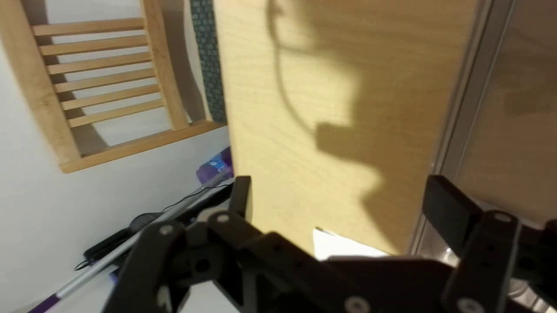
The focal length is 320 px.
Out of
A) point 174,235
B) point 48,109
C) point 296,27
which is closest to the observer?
point 174,235

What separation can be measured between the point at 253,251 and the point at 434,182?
0.331 feet

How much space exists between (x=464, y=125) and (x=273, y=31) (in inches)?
7.46

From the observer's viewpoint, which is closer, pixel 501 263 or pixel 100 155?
pixel 501 263

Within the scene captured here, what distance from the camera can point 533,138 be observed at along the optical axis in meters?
0.198

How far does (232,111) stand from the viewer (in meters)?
0.404

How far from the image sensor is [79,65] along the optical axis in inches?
31.96

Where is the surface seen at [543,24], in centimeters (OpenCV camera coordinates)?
(14.5, -7.4, 17.6)

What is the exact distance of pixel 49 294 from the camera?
38.26 inches

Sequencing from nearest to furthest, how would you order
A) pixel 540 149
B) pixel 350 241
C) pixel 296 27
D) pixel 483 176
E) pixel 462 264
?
pixel 462 264, pixel 540 149, pixel 483 176, pixel 296 27, pixel 350 241

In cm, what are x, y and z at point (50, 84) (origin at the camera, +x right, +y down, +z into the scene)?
(-55.1, -17.6, 76.6)

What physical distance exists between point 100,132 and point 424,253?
88.8cm

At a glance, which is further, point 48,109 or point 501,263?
point 48,109

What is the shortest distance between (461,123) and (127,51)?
3.008ft

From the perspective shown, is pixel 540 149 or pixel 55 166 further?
pixel 55 166

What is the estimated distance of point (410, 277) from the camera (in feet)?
0.291

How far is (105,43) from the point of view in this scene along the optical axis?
0.842 meters

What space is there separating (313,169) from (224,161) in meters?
0.943

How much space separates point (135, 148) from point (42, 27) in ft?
1.166

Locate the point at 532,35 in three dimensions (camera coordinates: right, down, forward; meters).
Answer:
(0.143, -0.069, 0.181)

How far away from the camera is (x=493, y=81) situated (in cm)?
20.1

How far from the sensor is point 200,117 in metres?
1.092

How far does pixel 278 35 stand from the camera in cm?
30.7
